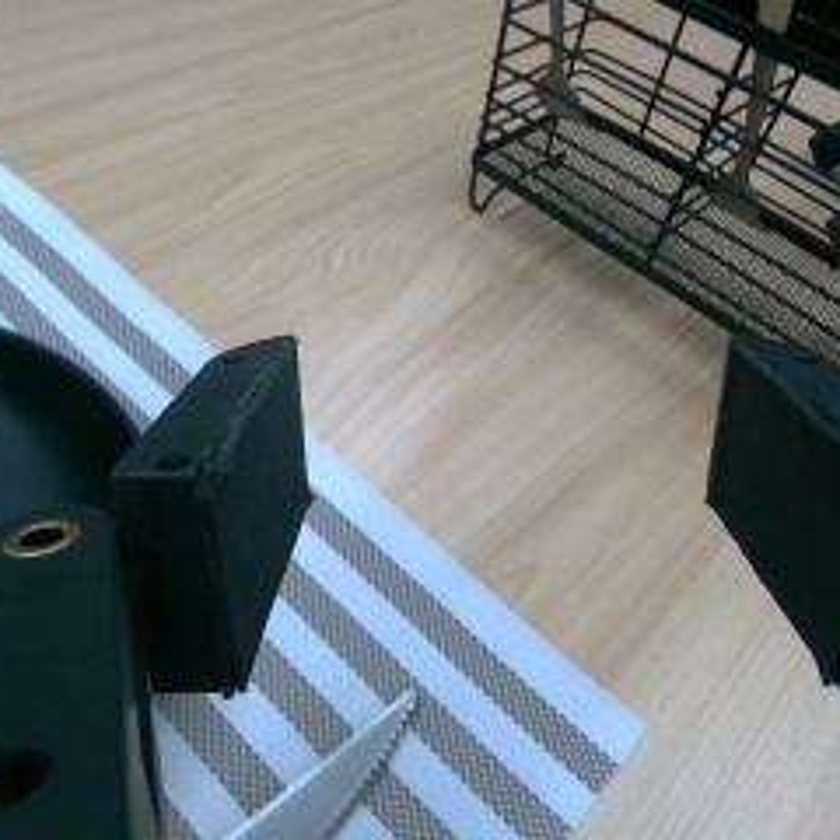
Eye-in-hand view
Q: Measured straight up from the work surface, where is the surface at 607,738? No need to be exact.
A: Approx. 0.00 m.
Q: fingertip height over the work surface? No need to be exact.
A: Approx. 0.14 m.
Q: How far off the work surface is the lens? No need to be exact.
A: Approx. 0.22 m.
